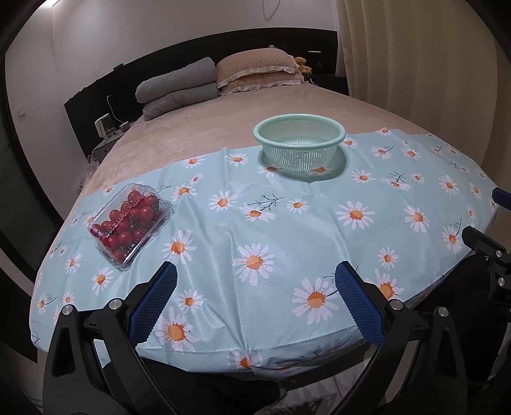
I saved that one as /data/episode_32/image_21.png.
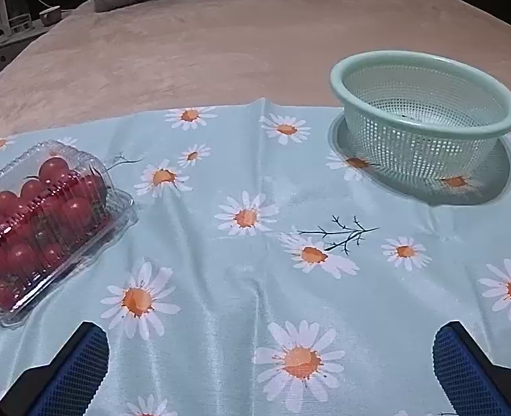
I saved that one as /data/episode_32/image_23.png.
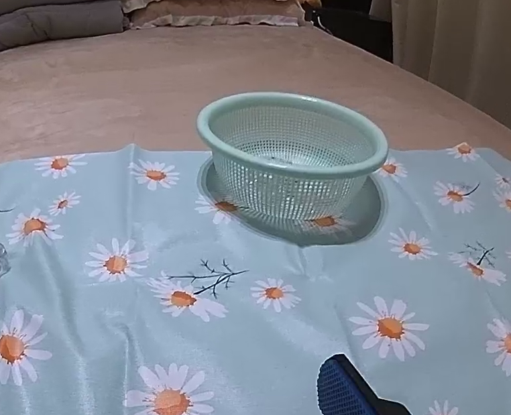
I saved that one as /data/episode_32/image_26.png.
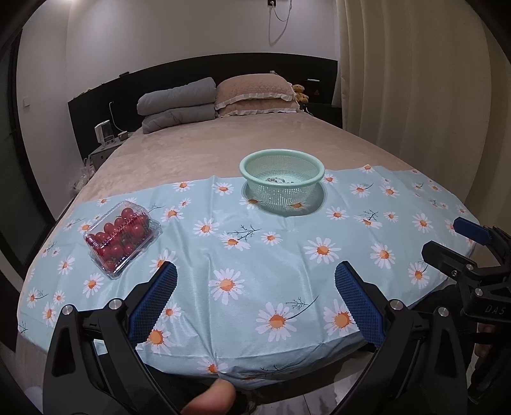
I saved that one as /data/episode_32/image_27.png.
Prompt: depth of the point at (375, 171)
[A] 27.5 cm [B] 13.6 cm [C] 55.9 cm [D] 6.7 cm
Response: [C]

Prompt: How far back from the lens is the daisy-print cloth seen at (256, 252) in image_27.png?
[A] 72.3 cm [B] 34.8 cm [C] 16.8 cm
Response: [B]

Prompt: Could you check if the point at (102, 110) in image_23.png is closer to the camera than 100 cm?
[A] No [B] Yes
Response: [B]

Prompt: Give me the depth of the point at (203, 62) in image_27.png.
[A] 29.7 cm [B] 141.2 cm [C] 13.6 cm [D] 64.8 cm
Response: [B]

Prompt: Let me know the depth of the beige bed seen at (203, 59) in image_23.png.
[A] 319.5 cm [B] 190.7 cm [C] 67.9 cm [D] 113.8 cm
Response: [C]

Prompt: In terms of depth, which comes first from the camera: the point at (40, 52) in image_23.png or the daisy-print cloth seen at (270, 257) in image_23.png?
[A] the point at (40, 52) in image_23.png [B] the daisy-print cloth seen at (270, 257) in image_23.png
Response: [B]

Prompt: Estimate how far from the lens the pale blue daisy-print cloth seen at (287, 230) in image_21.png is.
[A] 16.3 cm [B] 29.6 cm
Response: [B]

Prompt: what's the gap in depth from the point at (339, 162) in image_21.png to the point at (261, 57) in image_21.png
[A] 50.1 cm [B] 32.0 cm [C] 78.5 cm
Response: [C]

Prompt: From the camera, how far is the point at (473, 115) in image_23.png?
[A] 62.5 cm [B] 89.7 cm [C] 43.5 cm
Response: [C]

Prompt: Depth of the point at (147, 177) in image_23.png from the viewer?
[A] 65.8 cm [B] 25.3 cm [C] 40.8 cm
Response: [C]

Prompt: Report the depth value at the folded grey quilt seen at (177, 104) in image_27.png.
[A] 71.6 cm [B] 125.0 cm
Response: [B]

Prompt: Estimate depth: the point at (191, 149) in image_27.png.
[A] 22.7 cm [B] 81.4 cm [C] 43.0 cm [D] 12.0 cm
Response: [B]

